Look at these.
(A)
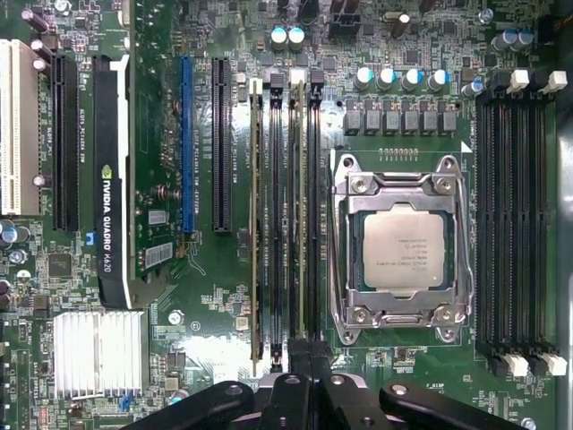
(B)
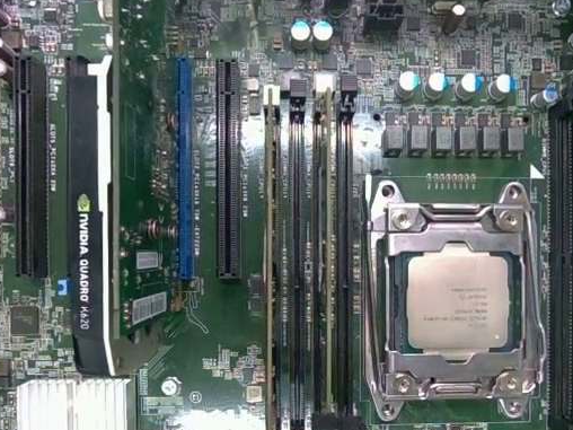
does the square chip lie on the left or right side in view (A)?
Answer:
left
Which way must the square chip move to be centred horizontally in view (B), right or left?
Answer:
right
